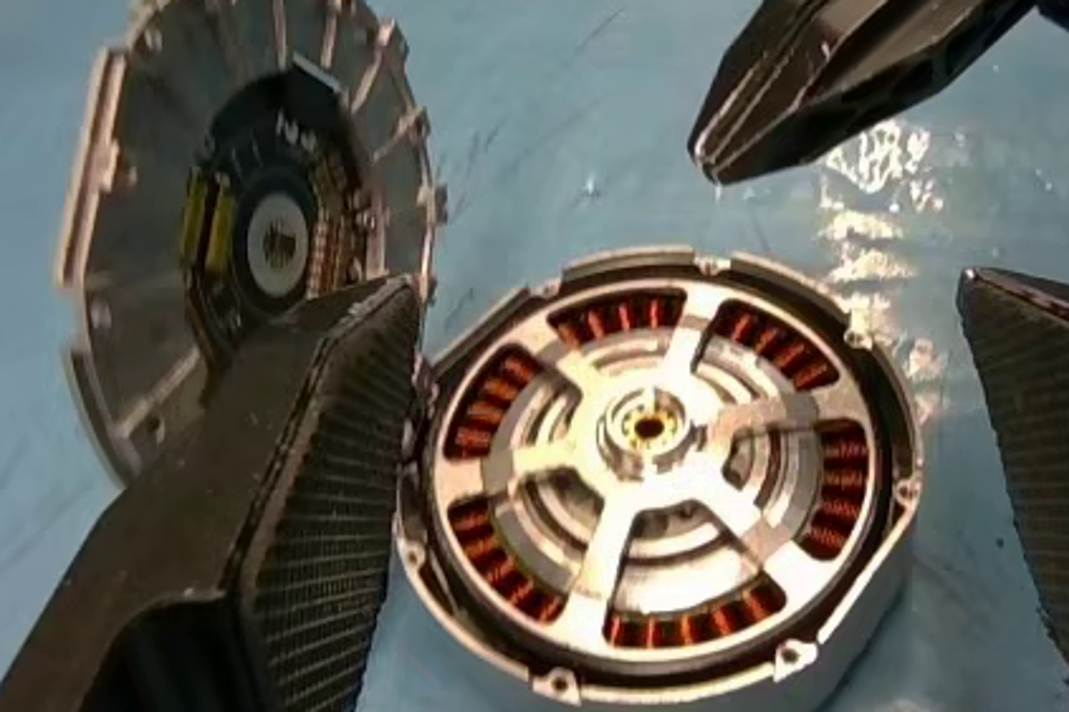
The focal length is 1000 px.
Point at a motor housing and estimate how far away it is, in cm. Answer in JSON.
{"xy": [812, 599], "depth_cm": 15.4}
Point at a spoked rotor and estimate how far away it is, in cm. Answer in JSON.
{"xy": [648, 438], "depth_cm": 18.1}
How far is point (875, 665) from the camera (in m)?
0.17
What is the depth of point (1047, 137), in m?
0.28
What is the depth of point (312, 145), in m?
0.17
